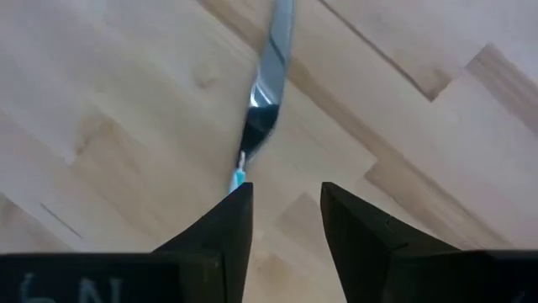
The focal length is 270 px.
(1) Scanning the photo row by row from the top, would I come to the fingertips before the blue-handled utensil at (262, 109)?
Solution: no
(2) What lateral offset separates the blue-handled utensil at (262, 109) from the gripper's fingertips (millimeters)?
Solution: 13 millimeters to the left
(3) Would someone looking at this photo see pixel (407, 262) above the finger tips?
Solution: no
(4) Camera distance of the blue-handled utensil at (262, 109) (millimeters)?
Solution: 163 millimeters
